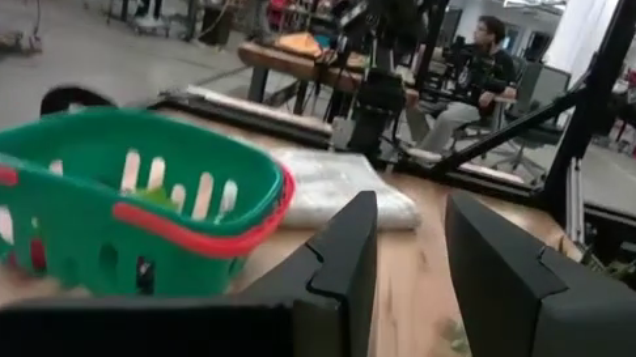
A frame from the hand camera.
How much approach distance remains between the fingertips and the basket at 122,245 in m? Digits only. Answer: 0.147
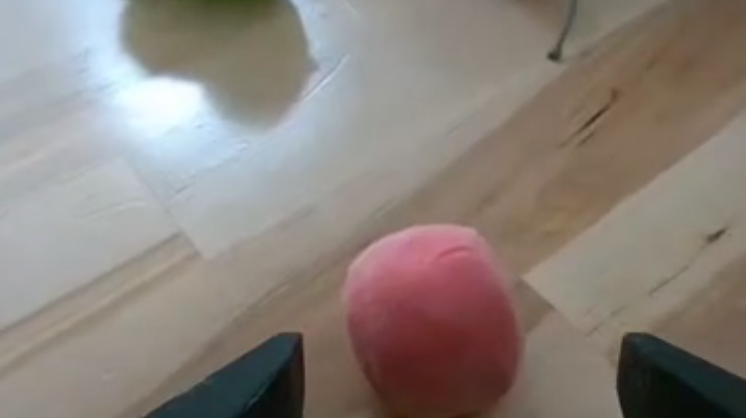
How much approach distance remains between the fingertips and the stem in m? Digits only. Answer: 0.094
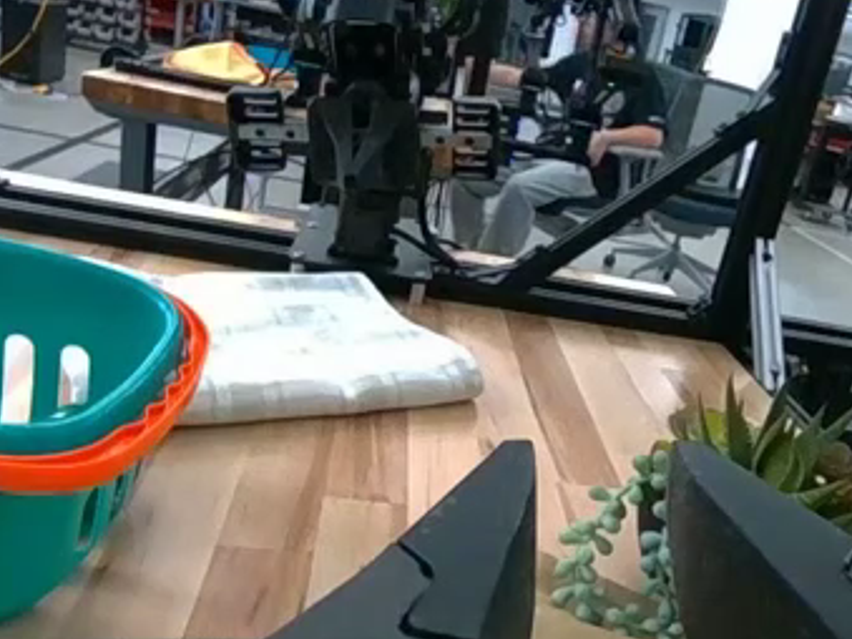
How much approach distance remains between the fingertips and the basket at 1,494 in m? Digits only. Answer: 0.136
